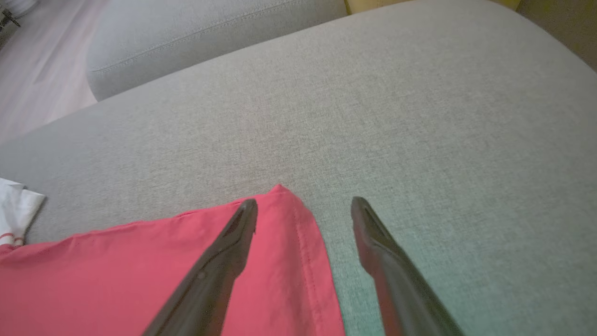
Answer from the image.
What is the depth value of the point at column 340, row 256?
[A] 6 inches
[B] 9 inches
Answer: A
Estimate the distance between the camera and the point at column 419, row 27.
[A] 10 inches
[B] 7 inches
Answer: A
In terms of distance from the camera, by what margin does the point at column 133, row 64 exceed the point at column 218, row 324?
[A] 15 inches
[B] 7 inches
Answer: A
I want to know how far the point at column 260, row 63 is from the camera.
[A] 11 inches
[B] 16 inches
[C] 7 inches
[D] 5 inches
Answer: A
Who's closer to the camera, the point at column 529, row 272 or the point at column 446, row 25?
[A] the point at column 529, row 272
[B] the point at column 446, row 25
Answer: A
